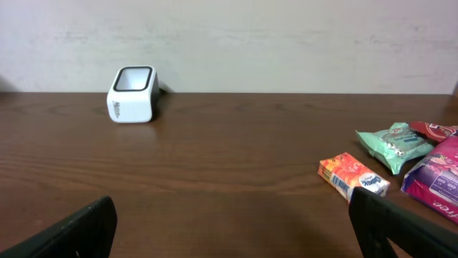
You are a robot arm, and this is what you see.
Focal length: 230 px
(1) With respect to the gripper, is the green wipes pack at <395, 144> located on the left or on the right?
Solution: Right
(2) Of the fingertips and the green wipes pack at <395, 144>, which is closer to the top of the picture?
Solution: The green wipes pack at <395, 144>
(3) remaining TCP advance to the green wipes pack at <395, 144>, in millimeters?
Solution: 242 millimeters
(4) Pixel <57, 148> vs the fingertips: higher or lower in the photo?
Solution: Higher
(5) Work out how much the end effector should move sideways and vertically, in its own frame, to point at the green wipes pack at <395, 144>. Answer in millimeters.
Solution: Right 258 millimeters; down 99 millimeters
